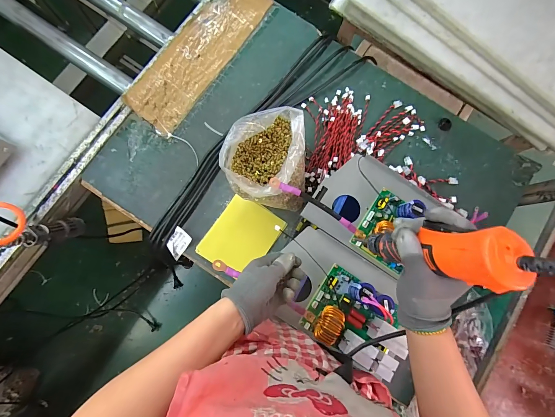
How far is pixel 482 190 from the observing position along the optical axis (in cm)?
65.8

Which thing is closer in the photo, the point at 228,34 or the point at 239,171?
the point at 239,171

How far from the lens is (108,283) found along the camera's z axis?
126.1cm

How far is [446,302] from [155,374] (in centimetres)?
32.5

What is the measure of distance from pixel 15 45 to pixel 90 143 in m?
1.342

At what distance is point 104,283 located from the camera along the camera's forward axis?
4.139 ft

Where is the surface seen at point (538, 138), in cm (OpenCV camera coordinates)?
(53.7, -14.4, 60.1)

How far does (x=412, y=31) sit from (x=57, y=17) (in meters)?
1.601

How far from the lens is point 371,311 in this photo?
1.690ft

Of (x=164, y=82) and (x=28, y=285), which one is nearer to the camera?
(x=164, y=82)

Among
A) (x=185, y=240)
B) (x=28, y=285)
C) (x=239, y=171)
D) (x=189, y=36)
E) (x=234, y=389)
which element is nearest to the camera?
(x=234, y=389)

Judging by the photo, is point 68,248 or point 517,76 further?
point 68,248

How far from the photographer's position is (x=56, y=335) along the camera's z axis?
1234 mm

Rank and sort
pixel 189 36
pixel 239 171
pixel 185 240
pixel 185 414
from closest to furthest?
pixel 185 414 → pixel 239 171 → pixel 185 240 → pixel 189 36

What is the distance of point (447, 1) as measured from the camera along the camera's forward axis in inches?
23.63

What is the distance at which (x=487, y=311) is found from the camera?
983 mm

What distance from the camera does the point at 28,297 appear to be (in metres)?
1.224

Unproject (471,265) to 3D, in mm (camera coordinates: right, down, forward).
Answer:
(154, 45, 232)

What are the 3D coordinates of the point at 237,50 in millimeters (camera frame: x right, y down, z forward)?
(-92, -365, 675)

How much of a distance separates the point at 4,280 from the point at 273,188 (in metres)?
0.586

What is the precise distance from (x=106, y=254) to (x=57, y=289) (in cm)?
25.7

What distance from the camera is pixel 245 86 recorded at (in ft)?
2.190

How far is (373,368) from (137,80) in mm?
713
